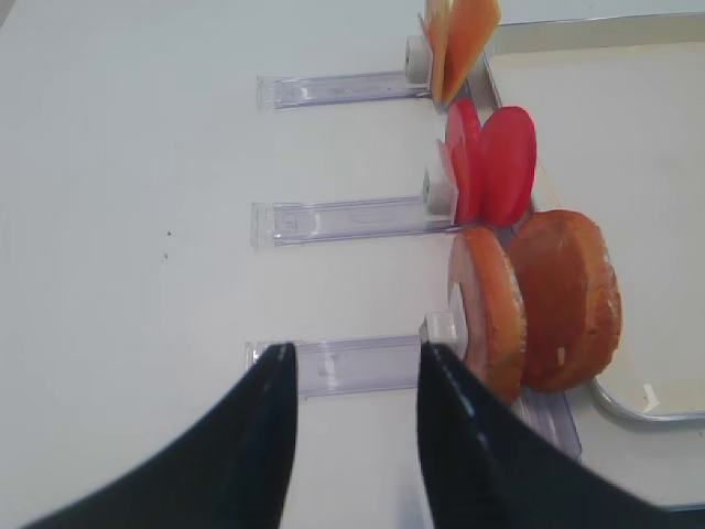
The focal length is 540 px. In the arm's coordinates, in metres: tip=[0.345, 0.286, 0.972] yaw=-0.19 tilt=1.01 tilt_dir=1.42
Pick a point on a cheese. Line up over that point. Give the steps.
Cheese: at (462, 39)
Going straight down, the gripper lands at: (381, 521)
Gap right in the image ≈ 0.079 m
Gap up in the image ≈ 0.326 m
Image right, in the arm's axes = (cos(yaw), sin(yaw)) = (cos(-0.19), sin(-0.19)) = (0.982, -0.189)
Image up, in the arm's axes = (-sin(yaw), cos(yaw)) = (0.189, 0.982)
Move = gap right × image right + gap up × image up = 0.079 × (0.982, -0.189) + 0.326 × (0.189, 0.982) = (0.139, 0.305) m
New position = tip + move = (0.345, 0.286) + (0.139, 0.305) = (0.484, 0.591) m
Length of the move = √(0.139² + 0.305²) = 0.335 m
Lined up before the move (within 0.02 m)? 0.335 ≥ 0.02, so no
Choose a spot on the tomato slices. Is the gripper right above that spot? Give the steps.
Tomato slices: at (494, 163)
Going straight down, the gripper lands at: (381, 521)
Gap right in the image ≈ 0.083 m
Gap up in the image ≈ 0.196 m
Image right, in the arm's axes = (cos(yaw), sin(yaw)) = (cos(-0.19), sin(-0.19)) = (0.982, -0.189)
Image up, in the arm's axes = (-sin(yaw), cos(yaw)) = (0.189, 0.982)
Move = gap right × image right + gap up × image up = 0.083 × (0.982, -0.189) + 0.196 × (0.189, 0.982) = (0.119, 0.177) m
New position = tip + move = (0.345, 0.286) + (0.119, 0.177) = (0.464, 0.463) m
Length of the move = √(0.119² + 0.177²) = 0.213 m
Lined up (within 0.02 m)? 0.213 ≥ 0.02, so no
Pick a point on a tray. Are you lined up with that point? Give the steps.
Tray: at (595, 120)
Going straight down, the gripper lands at: (381, 521)
Gap right in the image ≈ 0.188 m
Gap up in the image ≈ 0.290 m
Image right, in the arm's axes = (cos(yaw), sin(yaw)) = (cos(-0.19), sin(-0.19)) = (0.982, -0.189)
Image up, in the arm's axes = (-sin(yaw), cos(yaw)) = (0.189, 0.982)
Move = gap right × image right + gap up × image up = 0.188 × (0.982, -0.189) + 0.290 × (0.189, 0.982) = (0.239, 0.249) m
New position = tip + move = (0.345, 0.286) + (0.239, 0.249) = (0.584, 0.535) m
Length of the move = √(0.239² + 0.249²) = 0.345 m
Lined up (within 0.02 m)? 0.345 ≥ 0.02, so no
